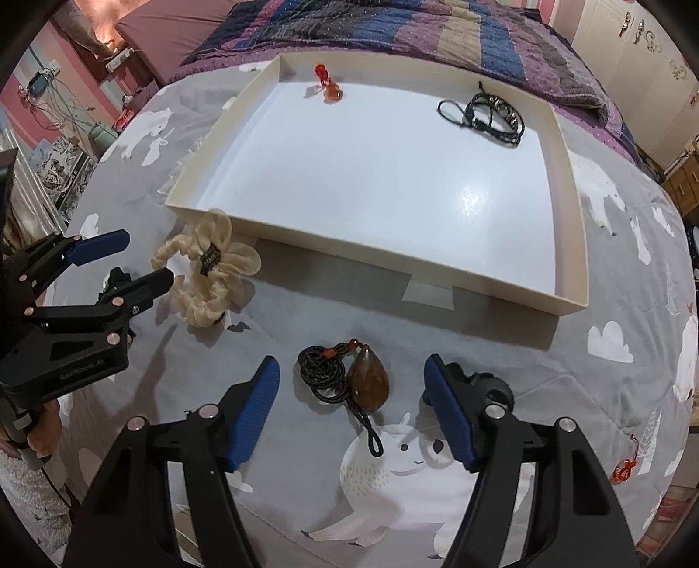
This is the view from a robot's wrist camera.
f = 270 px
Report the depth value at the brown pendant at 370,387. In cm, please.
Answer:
The distance from the camera to the brown pendant at 370,387 is 15.4 cm.
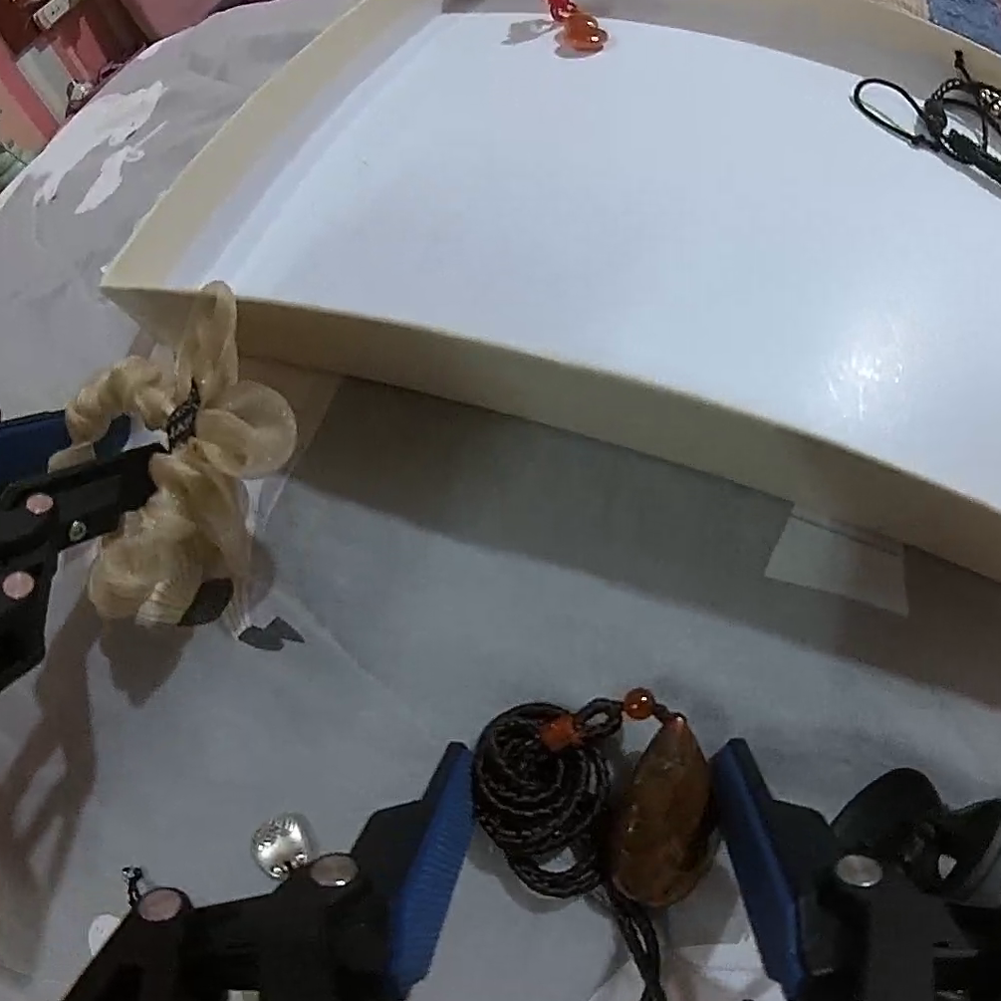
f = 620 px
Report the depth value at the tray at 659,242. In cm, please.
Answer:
The distance from the camera to the tray at 659,242 is 15.1 cm.
